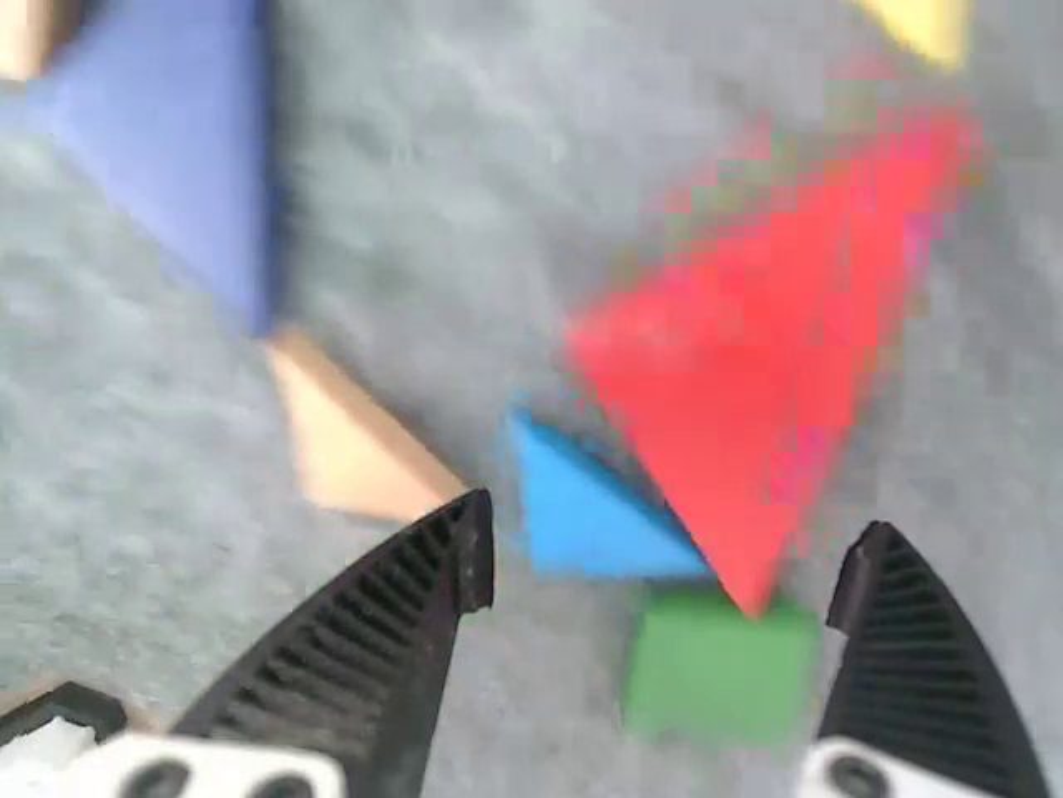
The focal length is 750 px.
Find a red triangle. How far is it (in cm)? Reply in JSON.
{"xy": [728, 361], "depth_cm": 13.1}
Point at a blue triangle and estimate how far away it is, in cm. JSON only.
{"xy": [592, 527], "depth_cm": 14.4}
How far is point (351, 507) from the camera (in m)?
0.145
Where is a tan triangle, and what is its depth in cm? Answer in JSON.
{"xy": [359, 464], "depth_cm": 13.9}
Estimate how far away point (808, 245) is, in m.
0.123
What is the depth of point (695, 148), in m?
0.121
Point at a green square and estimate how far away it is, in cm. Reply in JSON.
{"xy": [718, 674], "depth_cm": 16.0}
